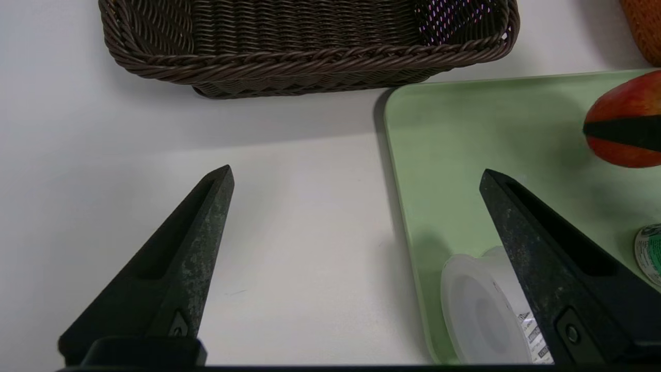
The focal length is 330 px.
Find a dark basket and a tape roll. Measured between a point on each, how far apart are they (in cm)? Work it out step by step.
Dark basket: pixel (310, 57), depth ≈ 23.0 cm
Tape roll: pixel (480, 310), depth ≈ 24.1 cm
Gap in the image plane ≈ 21.8 cm
Depth gap = 24.1 − 23.0 = 1.1 cm
Distance = √(gap in the image plane² + depth gap²) = √(21.8² + 1.1²) = 21.8 cm
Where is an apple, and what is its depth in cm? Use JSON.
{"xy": [630, 101], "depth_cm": 26.6}
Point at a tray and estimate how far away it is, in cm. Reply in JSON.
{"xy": [465, 129], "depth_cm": 33.4}
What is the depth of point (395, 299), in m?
0.285
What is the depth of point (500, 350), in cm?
22.3
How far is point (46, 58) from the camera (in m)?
0.311
